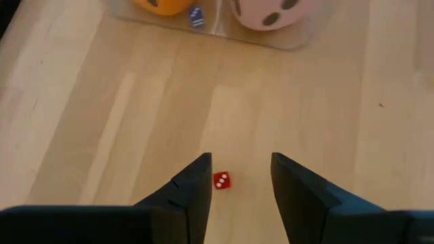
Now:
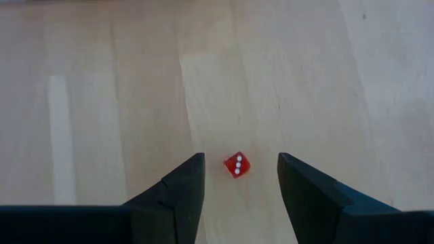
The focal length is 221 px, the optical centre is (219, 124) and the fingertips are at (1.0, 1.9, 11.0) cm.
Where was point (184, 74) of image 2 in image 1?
[213, 100]
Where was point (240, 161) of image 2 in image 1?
[224, 178]
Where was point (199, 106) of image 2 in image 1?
[213, 127]
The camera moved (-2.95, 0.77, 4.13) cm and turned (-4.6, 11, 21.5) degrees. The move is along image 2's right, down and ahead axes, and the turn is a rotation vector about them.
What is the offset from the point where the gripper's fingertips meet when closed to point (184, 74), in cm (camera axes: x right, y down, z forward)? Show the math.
In image 1: (213, 100)
Lens distortion: small
Without the rotation = (213, 100) rotated by (4.6, -11, -21.5) degrees = (158, 93)
Shift in x = 158 - 184 = -26 px
Pixels from centre = 158 - 219 = -61 px
Depth = (focal length · move right - pixels from centre · move ahead) / shift = (221 · (-2.95) - (-61) · 4.13) / (-26) = (-651.95 - (-251.93)) / (-26) = -400.02 / (-26) = 15.4 cm
Right of the camera = (x - centre x) · depth / focal length = (184 - 219) · 15.4 / 221 = -2.4 cm
Down from the camera = (y - centre y) · depth / focal length = (74 - 124) · 15.4 / 221 = -3.5 cm
Offset = (right, down, depth) - fingertips = (-2.4, -3.5, 15.4) - (1.0, 1.9, 11.0) = (-3.4, -5.4, 4.4) cm
Between the fingers? no
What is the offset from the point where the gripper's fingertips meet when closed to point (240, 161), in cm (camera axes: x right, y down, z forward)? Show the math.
In image 1: (224, 178)
Lens distortion: small
Without the rotation = (224, 178) rotated by (4.6, -11, -21.5) degrees = (199, 162)
Shift in x = 199 - 240 = -41 px
Pixels from centre = 199 - 219 = -20 px
Depth = (focal length · move right - pixels from centre · move ahead) / shift = (221 · (-2.95) - (-20) · 4.13) / (-41) = (-651.95 - (-82.6)) / (-41) = -569.35 / (-41) = 13.9 cm
Right of the camera = (x - centre x) · depth / focal length = (240 - 219) · 13.9 / 221 = 1.3 cm
Down from the camera = (y - centre y) · depth / focal length = (161 - 124) · 13.9 / 221 = 2.3 cm
Offset = (right, down, depth) - fingertips = (1.3, 2.3, 13.9) - (1.0, 1.9, 11.0) = (0.3, 0.4, 2.9) cm
Between the fingers? no
